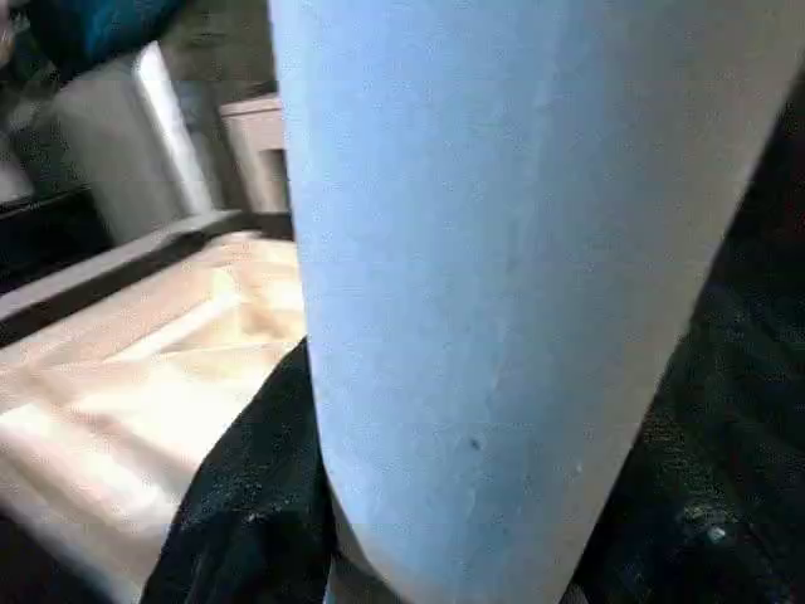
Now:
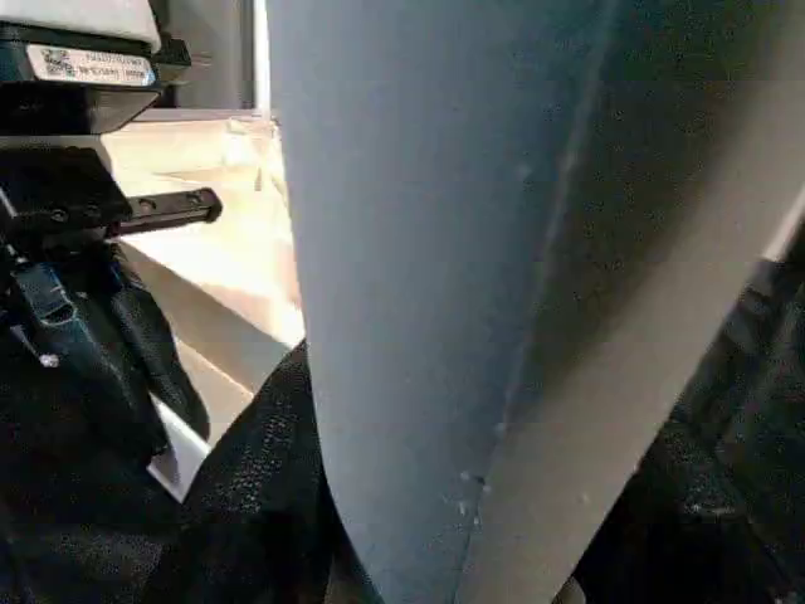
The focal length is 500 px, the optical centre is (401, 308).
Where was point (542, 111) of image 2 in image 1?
out of view
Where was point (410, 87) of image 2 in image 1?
out of view
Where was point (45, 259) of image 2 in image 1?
out of view
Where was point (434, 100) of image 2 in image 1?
out of view
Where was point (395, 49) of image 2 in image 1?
out of view
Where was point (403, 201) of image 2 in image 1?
out of view
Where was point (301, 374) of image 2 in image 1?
on the gripper
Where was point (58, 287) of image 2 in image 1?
out of view
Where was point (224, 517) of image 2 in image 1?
on the gripper
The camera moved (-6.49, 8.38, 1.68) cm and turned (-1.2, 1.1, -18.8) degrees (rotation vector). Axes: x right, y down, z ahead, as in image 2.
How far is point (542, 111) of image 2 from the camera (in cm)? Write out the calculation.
In image 1: out of view, so can't triangulate
Depth ~ 3.8 cm
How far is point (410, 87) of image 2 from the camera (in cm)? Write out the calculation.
In image 1: out of view, so can't triangulate
Depth ~ 4.0 cm
